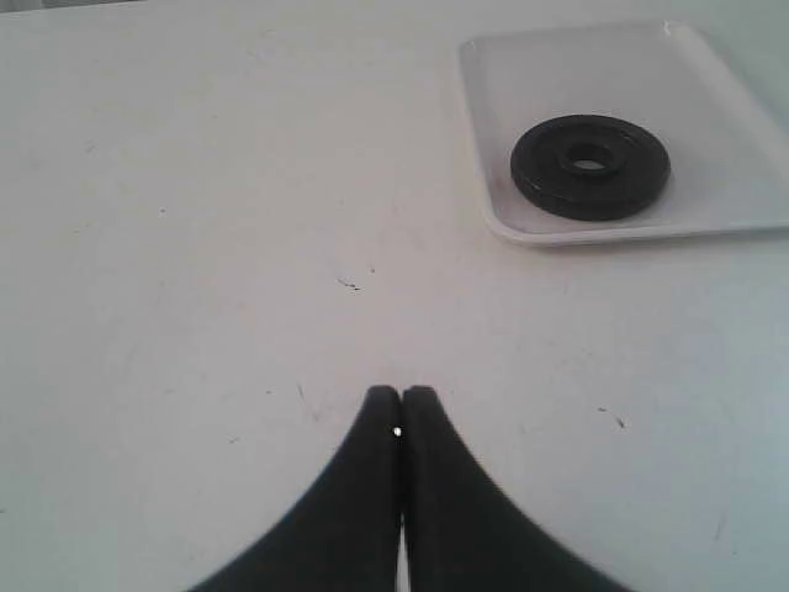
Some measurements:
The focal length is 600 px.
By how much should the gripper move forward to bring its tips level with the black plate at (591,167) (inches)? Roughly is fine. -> 11 in
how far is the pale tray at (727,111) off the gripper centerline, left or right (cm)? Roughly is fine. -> Right 23 cm
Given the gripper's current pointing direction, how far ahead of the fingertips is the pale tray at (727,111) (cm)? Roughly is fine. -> 33 cm
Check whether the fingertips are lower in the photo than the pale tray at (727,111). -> Yes
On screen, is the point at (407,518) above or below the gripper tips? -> Below
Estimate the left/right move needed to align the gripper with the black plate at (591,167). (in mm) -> Right 121 mm
